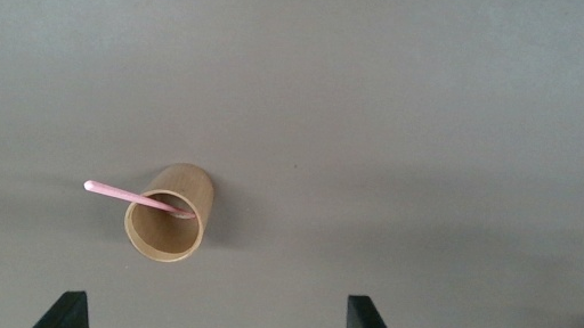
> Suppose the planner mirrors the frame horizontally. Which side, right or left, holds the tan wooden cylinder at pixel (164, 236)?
right
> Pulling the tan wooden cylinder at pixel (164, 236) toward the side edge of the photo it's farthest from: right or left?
right
